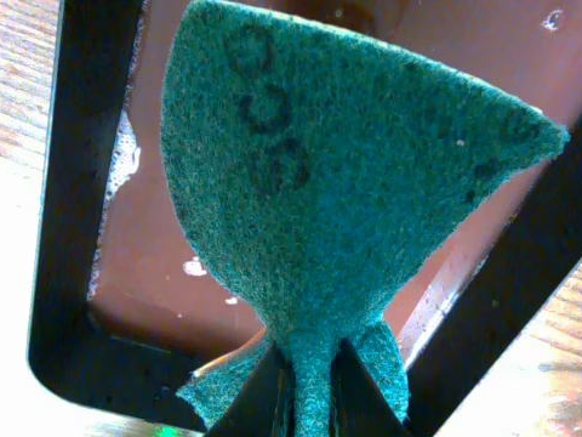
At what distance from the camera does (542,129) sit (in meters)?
0.06

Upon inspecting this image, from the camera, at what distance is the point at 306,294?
0.08 m

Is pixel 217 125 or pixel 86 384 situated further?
pixel 86 384

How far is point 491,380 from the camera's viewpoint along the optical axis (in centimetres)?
22.7

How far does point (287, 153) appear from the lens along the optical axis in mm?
70

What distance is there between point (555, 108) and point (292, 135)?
0.460 feet

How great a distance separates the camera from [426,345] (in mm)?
209

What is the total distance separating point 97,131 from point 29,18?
4.6cm

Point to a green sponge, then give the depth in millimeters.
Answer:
(331, 182), 70 millimeters

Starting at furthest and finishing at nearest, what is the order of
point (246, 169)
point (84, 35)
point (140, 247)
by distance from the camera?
point (140, 247), point (84, 35), point (246, 169)

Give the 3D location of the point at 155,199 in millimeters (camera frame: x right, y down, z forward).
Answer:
(-59, -8, 175)

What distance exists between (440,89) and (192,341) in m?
0.19

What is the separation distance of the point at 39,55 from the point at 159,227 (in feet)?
0.26

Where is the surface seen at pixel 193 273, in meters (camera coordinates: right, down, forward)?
(-0.047, 0.027, 0.192)

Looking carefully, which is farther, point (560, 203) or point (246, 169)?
point (560, 203)

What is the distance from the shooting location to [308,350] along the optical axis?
8.1 centimetres

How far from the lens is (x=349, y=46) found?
0.06m

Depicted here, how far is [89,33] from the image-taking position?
0.410ft
